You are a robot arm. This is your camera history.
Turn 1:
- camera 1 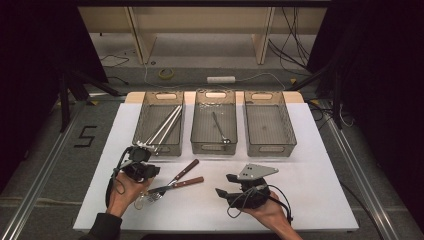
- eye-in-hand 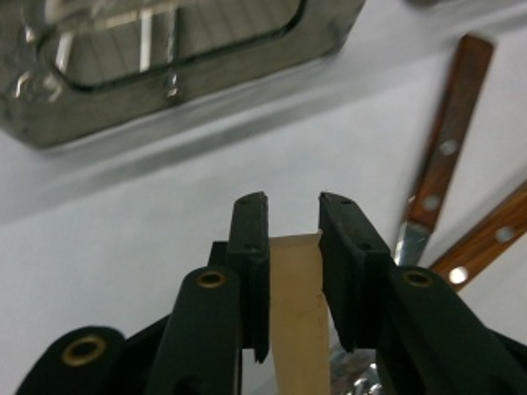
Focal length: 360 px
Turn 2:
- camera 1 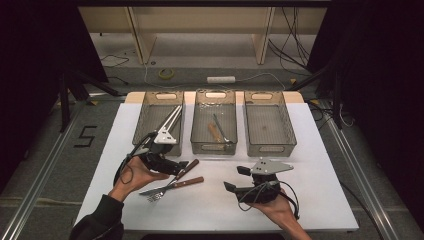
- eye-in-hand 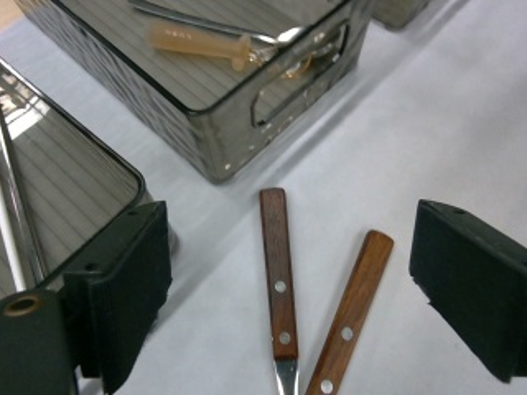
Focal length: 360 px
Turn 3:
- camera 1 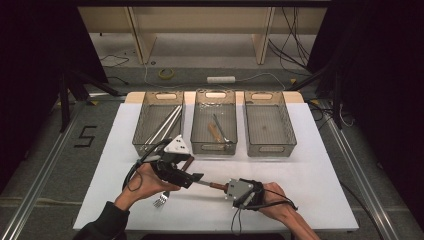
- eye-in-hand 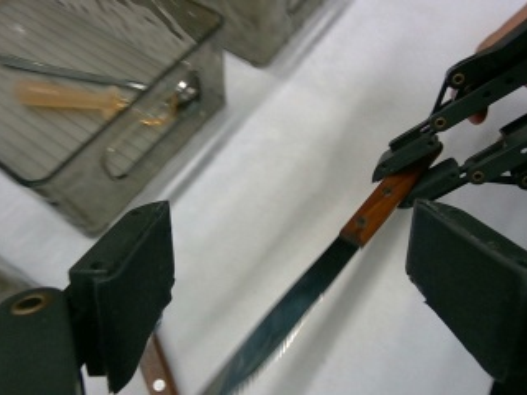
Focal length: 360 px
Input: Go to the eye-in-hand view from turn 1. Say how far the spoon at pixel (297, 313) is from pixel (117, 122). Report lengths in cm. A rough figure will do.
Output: 11
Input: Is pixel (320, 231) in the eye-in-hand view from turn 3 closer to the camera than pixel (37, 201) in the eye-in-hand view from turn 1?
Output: No.
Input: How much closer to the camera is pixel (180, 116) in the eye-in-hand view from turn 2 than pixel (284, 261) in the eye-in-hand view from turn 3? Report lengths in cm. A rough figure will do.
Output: 6
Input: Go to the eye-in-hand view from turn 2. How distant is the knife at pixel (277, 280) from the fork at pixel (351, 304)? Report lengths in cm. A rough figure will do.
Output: 4
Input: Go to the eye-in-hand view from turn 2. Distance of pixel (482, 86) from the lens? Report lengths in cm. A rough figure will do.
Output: 26
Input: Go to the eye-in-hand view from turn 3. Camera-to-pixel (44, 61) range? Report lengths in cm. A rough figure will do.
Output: 30
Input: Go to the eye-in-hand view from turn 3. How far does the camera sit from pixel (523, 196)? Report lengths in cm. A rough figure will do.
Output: 26
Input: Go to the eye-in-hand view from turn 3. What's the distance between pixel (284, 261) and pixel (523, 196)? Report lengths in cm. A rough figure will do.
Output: 19
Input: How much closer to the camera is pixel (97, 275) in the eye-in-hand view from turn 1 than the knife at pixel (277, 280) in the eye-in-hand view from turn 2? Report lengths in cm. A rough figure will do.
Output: 6
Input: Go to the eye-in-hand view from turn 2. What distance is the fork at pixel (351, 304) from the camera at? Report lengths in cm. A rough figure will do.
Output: 19
